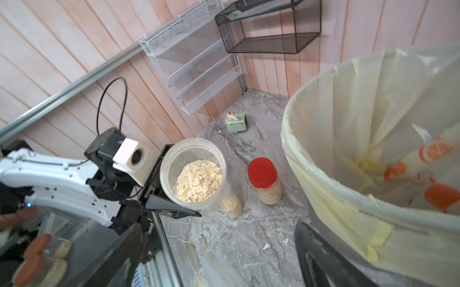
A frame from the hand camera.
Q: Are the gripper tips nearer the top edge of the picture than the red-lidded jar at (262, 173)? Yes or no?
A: no
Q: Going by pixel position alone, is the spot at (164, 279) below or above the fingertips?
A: below
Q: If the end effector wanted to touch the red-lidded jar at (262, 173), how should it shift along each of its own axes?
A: right 9.7 cm; down 14.8 cm; forward 24.9 cm
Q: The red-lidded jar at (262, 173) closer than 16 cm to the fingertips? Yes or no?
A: no
